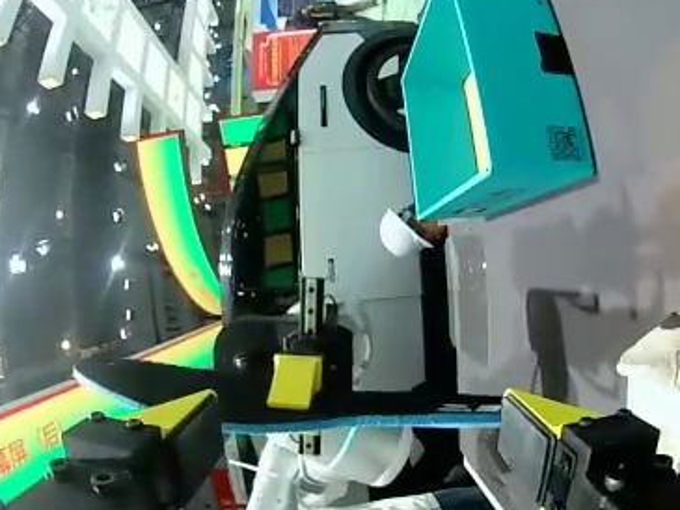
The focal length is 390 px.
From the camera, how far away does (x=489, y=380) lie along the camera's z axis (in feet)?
2.52

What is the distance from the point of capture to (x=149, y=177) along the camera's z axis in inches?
263.81

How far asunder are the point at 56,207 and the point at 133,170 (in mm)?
1931

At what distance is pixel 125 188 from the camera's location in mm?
6604

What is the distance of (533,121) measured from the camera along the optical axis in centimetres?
37.4

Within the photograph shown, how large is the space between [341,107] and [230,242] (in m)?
1.25

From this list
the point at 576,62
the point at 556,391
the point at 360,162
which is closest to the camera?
the point at 576,62

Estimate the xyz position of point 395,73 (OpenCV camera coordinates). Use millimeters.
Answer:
(412, -1385, 2768)

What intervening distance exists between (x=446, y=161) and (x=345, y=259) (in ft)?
6.40

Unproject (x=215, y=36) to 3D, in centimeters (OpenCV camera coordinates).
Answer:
(-263.4, -451.8, 701.6)

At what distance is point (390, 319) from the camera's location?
2673 millimetres

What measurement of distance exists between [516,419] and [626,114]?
366 millimetres

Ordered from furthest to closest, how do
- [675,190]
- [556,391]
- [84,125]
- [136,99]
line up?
1. [136,99]
2. [84,125]
3. [556,391]
4. [675,190]

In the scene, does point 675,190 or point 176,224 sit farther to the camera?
point 176,224

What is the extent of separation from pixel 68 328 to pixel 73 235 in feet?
4.99

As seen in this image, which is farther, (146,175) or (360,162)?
(146,175)

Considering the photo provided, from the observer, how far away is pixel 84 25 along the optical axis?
15.942ft

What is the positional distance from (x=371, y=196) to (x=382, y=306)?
0.76 m

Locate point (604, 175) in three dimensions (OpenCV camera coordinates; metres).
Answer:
(0.291, -0.089, 0.360)

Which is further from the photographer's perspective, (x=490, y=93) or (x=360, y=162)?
(x=360, y=162)

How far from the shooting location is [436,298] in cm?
269.4

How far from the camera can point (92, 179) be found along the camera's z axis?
19.204 feet

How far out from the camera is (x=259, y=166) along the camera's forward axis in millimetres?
2751
